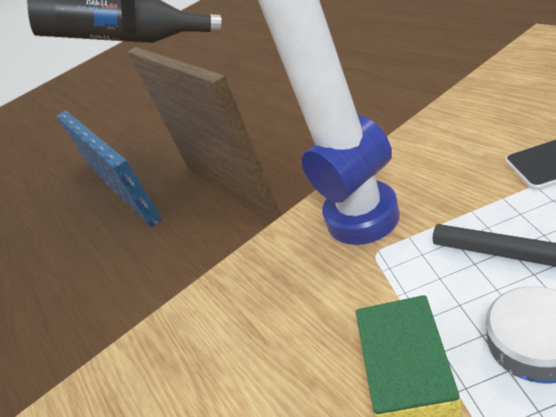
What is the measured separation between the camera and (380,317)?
488mm

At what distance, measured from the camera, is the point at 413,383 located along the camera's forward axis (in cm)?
42.7

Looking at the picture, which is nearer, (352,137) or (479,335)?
(479,335)

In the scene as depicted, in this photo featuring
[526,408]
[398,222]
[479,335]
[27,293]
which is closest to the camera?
[526,408]

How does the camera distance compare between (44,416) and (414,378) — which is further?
(44,416)

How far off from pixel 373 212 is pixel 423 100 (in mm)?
1674

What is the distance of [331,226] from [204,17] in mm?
456

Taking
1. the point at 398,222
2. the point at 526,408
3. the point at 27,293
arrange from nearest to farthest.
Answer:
the point at 526,408 < the point at 398,222 < the point at 27,293

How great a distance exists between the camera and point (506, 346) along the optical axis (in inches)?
16.72

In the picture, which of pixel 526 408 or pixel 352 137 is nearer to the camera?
pixel 526 408

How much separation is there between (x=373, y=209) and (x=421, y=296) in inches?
5.84

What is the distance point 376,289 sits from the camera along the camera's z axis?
1.836ft

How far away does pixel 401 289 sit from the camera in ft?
1.797

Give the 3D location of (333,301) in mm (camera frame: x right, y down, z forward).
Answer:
(63, 107, 566)

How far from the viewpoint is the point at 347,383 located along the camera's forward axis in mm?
483

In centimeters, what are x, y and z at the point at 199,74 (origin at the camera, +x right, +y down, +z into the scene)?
(-24.2, -41.3, 151.7)

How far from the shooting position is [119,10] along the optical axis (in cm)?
79.0

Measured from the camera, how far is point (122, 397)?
55.5 centimetres

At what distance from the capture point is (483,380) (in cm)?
44.4

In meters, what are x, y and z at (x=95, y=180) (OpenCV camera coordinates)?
(-0.932, -0.144, 2.515)

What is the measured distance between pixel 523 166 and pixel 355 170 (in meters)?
0.234

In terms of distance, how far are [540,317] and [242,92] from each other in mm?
2494

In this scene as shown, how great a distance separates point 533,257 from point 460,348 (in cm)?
12.6
